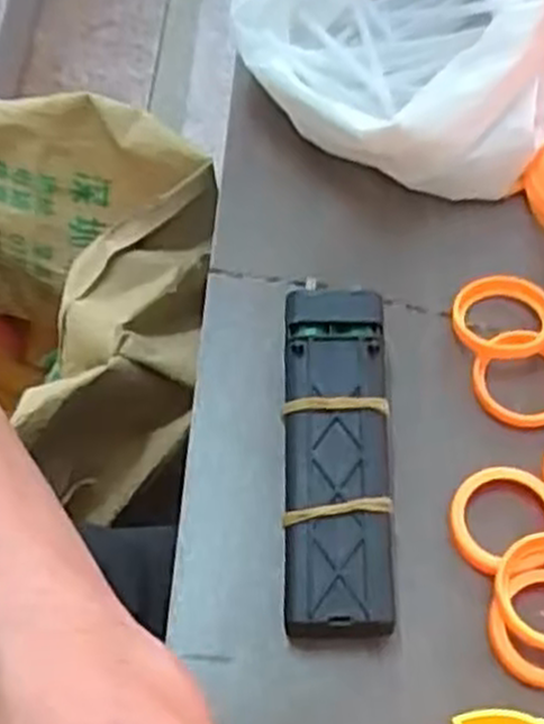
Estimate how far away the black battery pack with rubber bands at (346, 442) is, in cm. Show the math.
Endpoints: (333, 288), (339, 638)
Real size ~ 10.8 cm
Size in pixels = sqrt((339 - 333)**2 + (638 - 288)**2) = 350 px
Focal length ~ 900 px
Depth = focal length * real size / size in pixels = 900 * 10.8 / 350 = 27.8 cm
